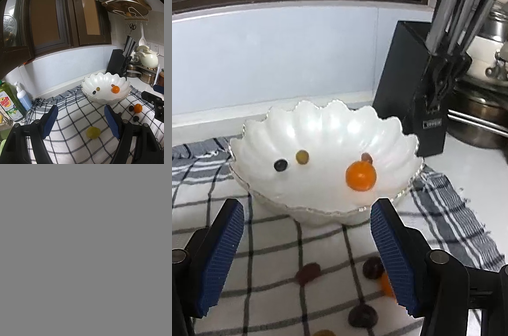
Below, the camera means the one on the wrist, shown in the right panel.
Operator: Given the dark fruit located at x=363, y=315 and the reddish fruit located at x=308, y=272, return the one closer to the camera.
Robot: the dark fruit
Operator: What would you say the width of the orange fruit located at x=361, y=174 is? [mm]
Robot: roughly 44 mm
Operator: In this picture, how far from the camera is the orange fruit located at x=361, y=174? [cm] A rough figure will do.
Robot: roughly 38 cm
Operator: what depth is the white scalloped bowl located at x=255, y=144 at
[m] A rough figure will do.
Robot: roughly 0.44 m
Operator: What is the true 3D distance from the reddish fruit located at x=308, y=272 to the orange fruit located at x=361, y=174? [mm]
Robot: roughly 161 mm
